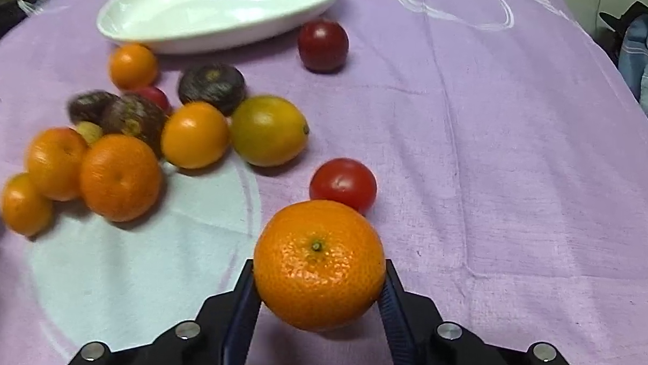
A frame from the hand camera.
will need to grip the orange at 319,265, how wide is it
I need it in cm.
4.1
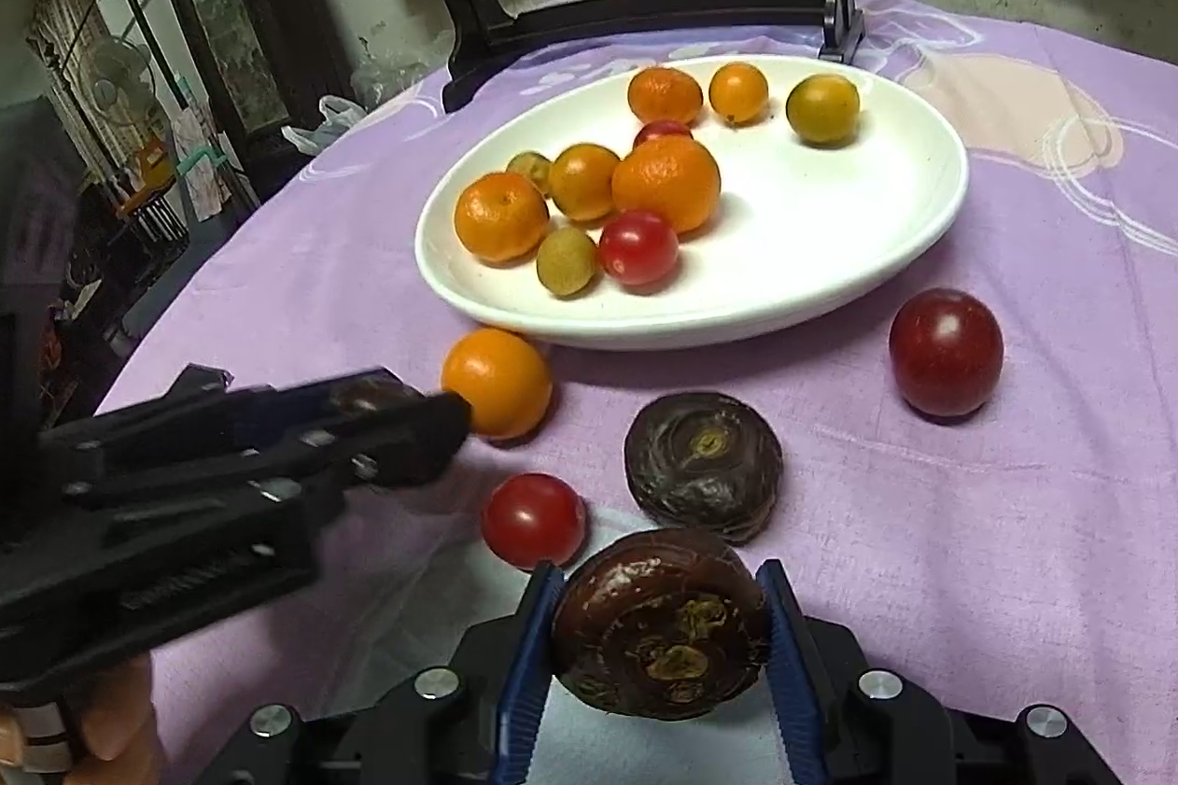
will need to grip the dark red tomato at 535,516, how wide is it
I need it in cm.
3.0
